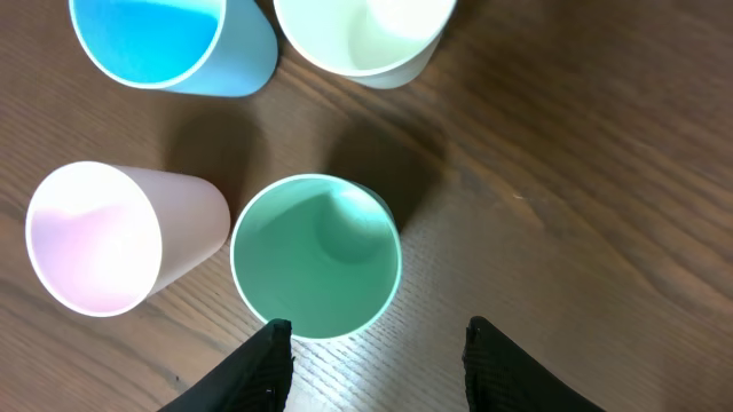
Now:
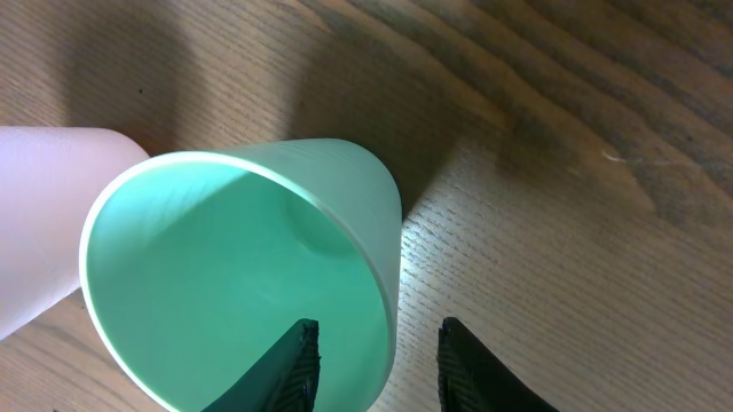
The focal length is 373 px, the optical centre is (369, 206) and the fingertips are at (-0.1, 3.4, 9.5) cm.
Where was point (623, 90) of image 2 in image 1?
[519, 159]
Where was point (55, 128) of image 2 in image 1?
[168, 173]
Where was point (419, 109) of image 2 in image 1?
[406, 168]
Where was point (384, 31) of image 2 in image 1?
[385, 124]
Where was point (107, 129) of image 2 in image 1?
[200, 178]
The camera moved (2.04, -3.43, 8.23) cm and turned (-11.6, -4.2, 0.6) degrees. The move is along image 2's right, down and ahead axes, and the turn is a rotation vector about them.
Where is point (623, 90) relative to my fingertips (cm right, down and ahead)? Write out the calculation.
In image 1: (519, 159)
Lens distortion: small
Without the rotation = (519, 159) rotated by (11.6, 4.2, -0.6) degrees = (559, 74)
Shift in x = 559 - 623 = -64 px
Pixels from centre = 559 - 369 = 190 px
Depth = (focal length * move right - pixels from centre * move ahead) / shift = (373 * 2.04 - 190 * 8.23) / (-64) = (760.92 - 1563.7) / (-64) = -802.78 / (-64) = 12.5 cm
Right of the camera = (x - centre x) * depth / focal length = (623 - 369) * 12.5 / 373 = 8.5 cm
Down from the camera = (y - centre y) * depth / focal length = (90 - 206) * 12.5 / 373 = -3.9 cm
Offset = (right, down, depth) - fingertips = (8.5, -3.9, 12.5) - (-0.1, 3.4, 9.5) = (8.6, -7.3, 3.0) cm
Between the fingers? no
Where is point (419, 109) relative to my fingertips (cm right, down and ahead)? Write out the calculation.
In image 1: (406, 168)
Lens distortion: small
Without the rotation = (406, 168) rotated by (11.6, 4.2, -0.6) degrees = (435, 88)
Shift in y = 88 - 109 = -21 px
Pixels from centre = 88 - 206 = -118 px
Depth = (focal length * move down - pixels from centre * move ahead) / shift = (373 * (-3.43) - (-118) * 8.23) / (-21) = (-1279.39 - (-971.14)) / (-21) = -308.25 / (-21) = 14.7 cm
Right of the camera = (x - centre x) * depth / focal length = (419 - 369) * 14.7 / 373 = 2.0 cm
Down from the camera = (y - centre y) * depth / focal length = (109 - 206) * 14.7 / 373 = -3.8 cm
Offset = (right, down, depth) - fingertips = (2.0, -3.8, 14.7) - (-0.1, 3.4, 9.5) = (2.1, -7.2, 5.2) cm
Between the fingers? no
